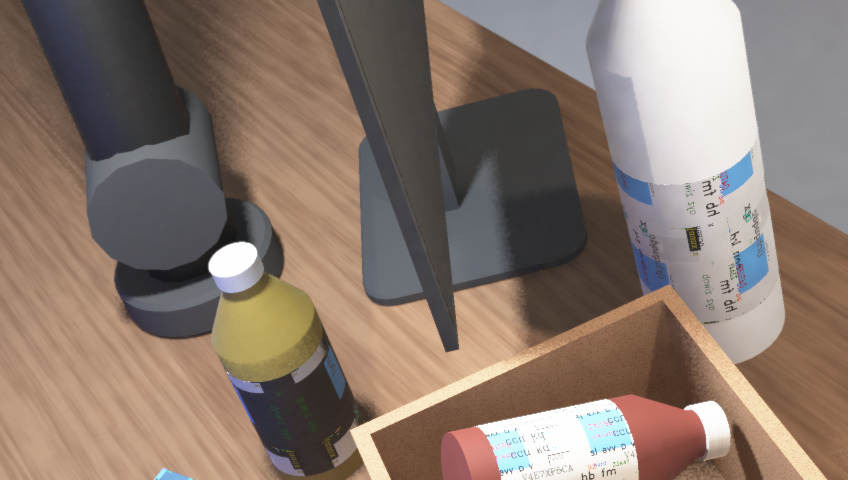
Farther one, the bottle at (590, 443) or point (204, 135)?
[A] point (204, 135)
[B] the bottle at (590, 443)
[A] point (204, 135)
Farther one, the monitor at (481, 163) or point (249, 376)?
[A] the monitor at (481, 163)
[B] point (249, 376)
[A] the monitor at (481, 163)
Farther one, point (81, 182) or point (466, 208)?
[A] point (466, 208)
[B] point (81, 182)
[B] point (81, 182)
How far from point (249, 376) is the bottle at (590, 443)?
[A] 9.5 in
[B] 15.2 in
[A] 9.5 in
the depth at point (188, 149)?
[A] 40.6 in
[B] 78.6 in
[A] 40.6 in
How far does point (11, 318) lie from the point of view of this shot?
[A] 33.0 in
[B] 23.5 in
[C] 16.8 in
[D] 46.4 in
[D] 46.4 in
